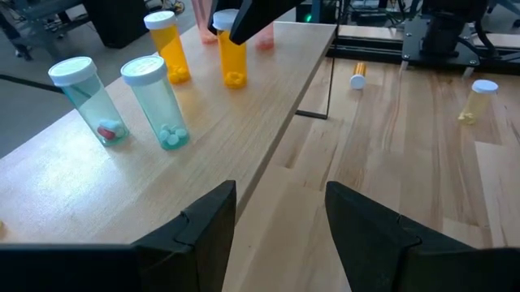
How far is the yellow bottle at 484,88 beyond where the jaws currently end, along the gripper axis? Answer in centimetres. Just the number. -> 26
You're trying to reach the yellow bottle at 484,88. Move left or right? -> right
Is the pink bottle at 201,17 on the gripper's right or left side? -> left
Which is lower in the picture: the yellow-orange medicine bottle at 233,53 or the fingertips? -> the fingertips
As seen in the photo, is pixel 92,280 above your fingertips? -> no
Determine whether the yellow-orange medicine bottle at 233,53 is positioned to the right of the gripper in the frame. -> no
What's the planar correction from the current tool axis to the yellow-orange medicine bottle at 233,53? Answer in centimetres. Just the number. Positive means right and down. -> [-4, -5]
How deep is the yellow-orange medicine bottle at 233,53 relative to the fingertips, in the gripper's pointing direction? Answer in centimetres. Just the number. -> 15
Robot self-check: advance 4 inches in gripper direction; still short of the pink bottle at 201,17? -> yes
